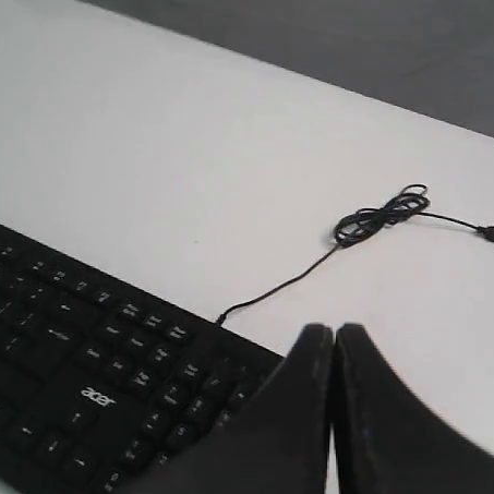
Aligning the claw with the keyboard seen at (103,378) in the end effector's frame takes 14 cm left and 13 cm down.
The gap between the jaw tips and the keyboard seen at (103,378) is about 27 cm.
